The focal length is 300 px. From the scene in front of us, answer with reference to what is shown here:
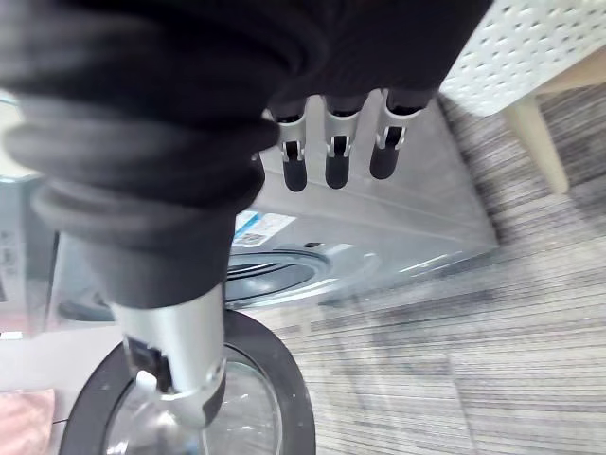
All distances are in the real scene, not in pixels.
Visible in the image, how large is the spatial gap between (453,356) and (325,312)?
0.353 m

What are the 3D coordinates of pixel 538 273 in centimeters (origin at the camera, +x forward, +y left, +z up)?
(46.2, -38.7, -4.8)

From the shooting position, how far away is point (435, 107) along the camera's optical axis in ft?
1.843

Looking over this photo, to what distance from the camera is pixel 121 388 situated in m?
0.312

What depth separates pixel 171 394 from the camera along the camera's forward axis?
10.0 centimetres

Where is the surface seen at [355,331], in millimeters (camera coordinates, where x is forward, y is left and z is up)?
(773, -173, -231)

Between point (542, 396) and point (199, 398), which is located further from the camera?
point (542, 396)

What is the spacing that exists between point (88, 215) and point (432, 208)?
436mm

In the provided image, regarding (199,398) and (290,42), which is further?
(199,398)

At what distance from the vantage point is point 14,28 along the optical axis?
0.042 m

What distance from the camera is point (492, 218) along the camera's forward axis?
510mm

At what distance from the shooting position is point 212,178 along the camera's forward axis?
0.061m

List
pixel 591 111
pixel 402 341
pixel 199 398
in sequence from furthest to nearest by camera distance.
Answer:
1. pixel 402 341
2. pixel 591 111
3. pixel 199 398

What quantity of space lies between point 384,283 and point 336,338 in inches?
9.86

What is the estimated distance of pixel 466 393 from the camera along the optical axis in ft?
1.819

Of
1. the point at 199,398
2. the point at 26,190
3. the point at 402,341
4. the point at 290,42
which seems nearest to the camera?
the point at 290,42

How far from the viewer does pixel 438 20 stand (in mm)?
64

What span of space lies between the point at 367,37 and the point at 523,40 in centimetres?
19.5

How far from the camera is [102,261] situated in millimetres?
66

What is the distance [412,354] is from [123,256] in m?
0.698

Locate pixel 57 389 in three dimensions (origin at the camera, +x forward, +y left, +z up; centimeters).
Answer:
(90.7, 70.6, -44.8)

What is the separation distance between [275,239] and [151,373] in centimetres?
23.2

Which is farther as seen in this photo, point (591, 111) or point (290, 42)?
point (591, 111)
